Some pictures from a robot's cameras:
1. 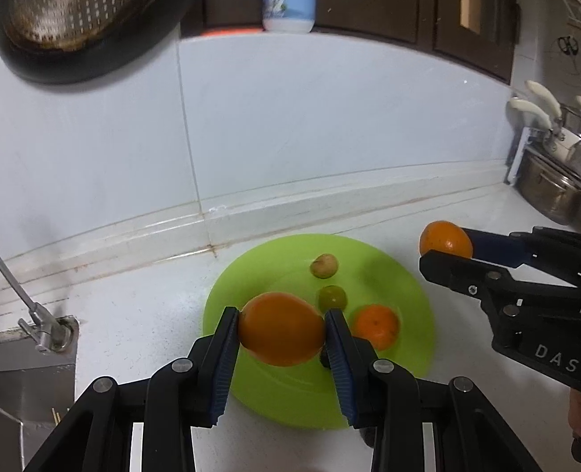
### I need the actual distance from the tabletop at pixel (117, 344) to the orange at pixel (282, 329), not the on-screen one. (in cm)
21.9 centimetres

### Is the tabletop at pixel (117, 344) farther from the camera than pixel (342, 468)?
Yep

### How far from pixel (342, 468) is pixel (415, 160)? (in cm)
42.4 centimetres

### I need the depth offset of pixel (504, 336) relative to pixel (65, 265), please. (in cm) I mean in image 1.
-17.6 centimetres

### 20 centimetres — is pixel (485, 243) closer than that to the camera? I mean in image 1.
Yep

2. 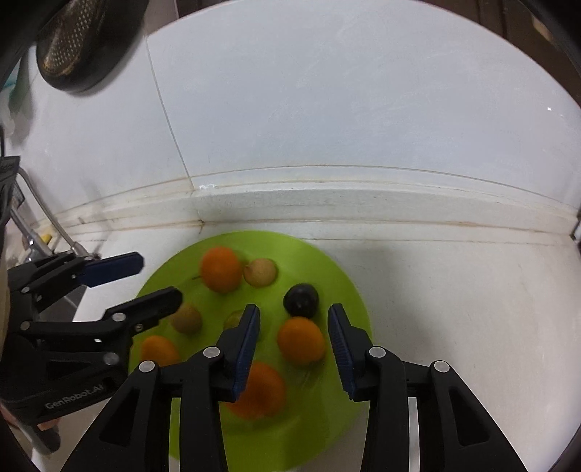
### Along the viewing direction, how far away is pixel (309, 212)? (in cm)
24.6 centimetres

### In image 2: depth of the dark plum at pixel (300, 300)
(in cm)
15.9 centimetres

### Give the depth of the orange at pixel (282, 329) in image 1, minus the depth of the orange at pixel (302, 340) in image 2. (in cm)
-3.3 centimetres

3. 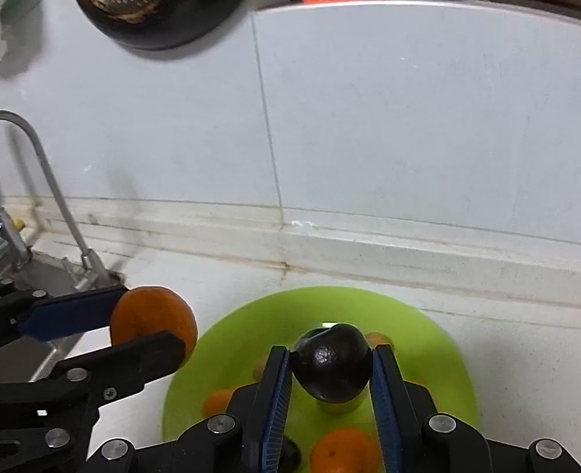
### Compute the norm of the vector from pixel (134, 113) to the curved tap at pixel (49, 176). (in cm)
11.3 centimetres

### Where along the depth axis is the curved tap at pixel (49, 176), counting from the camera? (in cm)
31.3 centimetres

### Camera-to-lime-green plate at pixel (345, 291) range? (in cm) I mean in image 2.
17.0 centimetres

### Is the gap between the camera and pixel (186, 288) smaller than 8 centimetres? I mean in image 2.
Nope

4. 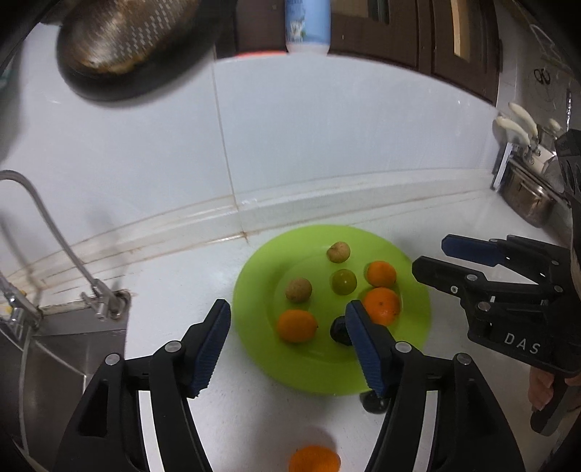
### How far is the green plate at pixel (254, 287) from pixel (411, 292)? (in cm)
17.9 centimetres

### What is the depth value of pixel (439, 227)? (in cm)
32.7 centimetres

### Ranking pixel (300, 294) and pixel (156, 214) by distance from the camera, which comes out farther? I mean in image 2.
Pixel (156, 214)

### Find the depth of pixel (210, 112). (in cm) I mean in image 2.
17.6 centimetres

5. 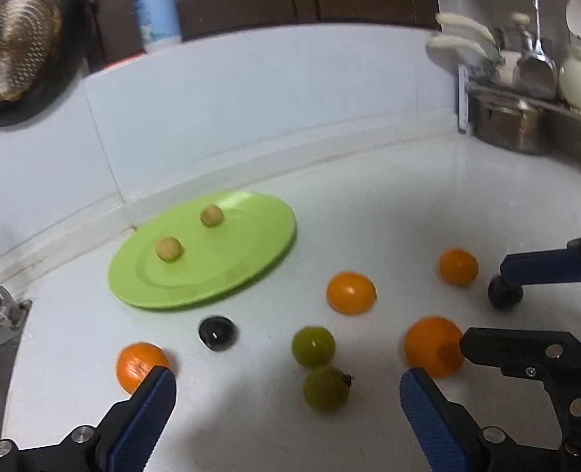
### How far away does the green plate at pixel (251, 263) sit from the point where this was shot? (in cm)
28.9 centimetres

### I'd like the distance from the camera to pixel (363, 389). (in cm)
17.8 centimetres

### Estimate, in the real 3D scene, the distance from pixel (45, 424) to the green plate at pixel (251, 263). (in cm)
24.0 centimetres

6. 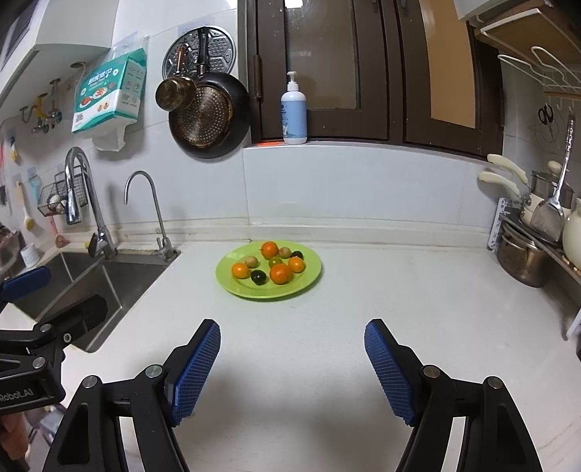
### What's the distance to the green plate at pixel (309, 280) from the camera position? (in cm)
44.3 centimetres

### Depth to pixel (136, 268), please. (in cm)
57.2 centimetres

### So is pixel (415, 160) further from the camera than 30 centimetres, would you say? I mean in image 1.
Yep

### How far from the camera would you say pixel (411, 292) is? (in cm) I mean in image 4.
22.3 centimetres

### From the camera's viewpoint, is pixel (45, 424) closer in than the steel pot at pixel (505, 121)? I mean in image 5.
Yep

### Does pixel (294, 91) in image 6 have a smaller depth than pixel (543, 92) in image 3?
Nope

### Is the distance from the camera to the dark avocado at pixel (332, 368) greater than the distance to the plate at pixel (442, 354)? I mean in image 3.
Nope

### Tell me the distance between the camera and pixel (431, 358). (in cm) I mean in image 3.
23.7 centimetres

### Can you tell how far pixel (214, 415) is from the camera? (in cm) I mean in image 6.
22.1 centimetres

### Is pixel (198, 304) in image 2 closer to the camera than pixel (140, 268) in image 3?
Yep

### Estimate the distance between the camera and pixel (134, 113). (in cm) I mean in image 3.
34.7 centimetres

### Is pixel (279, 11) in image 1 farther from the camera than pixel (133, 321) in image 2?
Yep

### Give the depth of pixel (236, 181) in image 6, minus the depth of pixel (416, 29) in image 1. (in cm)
28.3 centimetres

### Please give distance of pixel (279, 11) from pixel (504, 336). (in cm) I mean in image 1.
32.5 centimetres

